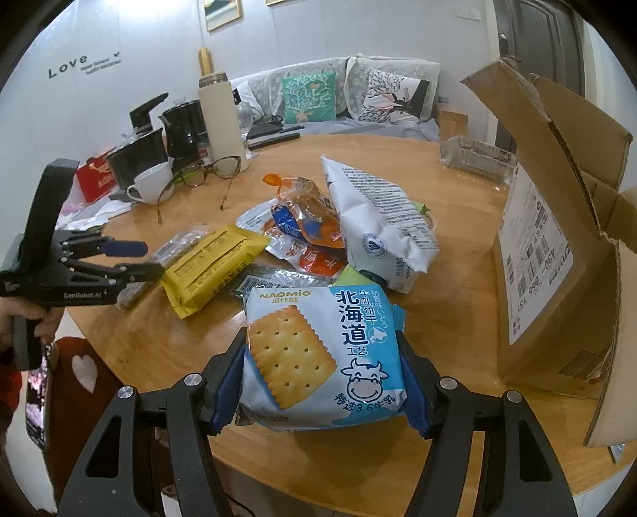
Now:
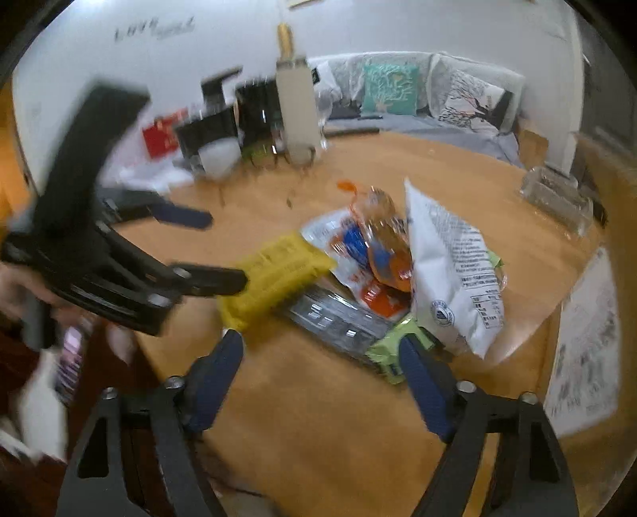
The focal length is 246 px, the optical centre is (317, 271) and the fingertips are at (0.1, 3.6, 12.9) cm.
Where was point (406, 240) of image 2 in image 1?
[333, 209]
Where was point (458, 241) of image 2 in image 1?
[377, 193]
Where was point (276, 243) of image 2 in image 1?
[212, 234]
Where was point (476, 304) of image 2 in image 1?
[405, 233]
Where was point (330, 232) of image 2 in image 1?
[263, 220]
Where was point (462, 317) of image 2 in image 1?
[394, 243]
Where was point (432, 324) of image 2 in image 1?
[369, 260]
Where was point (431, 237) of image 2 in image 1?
[351, 190]
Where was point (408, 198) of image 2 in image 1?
[325, 167]
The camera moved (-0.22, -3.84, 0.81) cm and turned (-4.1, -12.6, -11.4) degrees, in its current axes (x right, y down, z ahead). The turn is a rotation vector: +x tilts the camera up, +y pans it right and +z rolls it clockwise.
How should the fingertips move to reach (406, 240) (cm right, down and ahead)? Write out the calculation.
In image 1: (333, 209)
Lens distortion: small
Corrected for the turn = (333, 209) rotated by (4.1, 12.6, 11.4) degrees = (405, 197)
Disparity in y = 197 - 240 = -43 px
Pixels from centre = 197 - 271 = -74 px
Depth = (focal length · move down - pixels from centre · move ahead) / disparity = (246 · (-3.84) - (-74) · 0.81) / (-43) = (-944.64 - (-59.94)) / (-43) = -884.7 / (-43) = 20.6 cm
Right of the camera ≈ 7.9 cm
Down from the camera ≈ -2.8 cm
Offset = (right, down, depth) - fingertips = (7.9, -2.8, 20.6) - (0.1, 3.6, 12.9) = (7.8, -6.4, 7.7) cm
Would closing now pinch that exact spot? no
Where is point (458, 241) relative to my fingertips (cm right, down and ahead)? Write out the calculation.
In image 1: (377, 193)
Lens distortion: significant, but it mostly cancels in the depth
Corrected for the turn = (377, 193) rotated by (4.1, 12.6, 11.4) degrees = (459, 186)
Disparity in y = 186 - 241 = -55 px
Pixels from centre = 186 - 271 = -85 px
Depth = (focal length · move down - pixels from centre · move ahead) / disparity = (246 · (-3.84) - (-85) · 0.81) / (-55) = (-944.64 - (-68.85)) / (-55) = -875.79 / (-55) = 15.9 cm
Right of the camera ≈ 10.3 cm
Down from the camera ≈ -2.2 cm
Offset = (right, down, depth) - fingertips = (10.3, -2.2, 15.9) - (0.1, 3.6, 12.9) = (10.2, -5.8, 3.0) cm
Would closing now pinch that exact spot? no
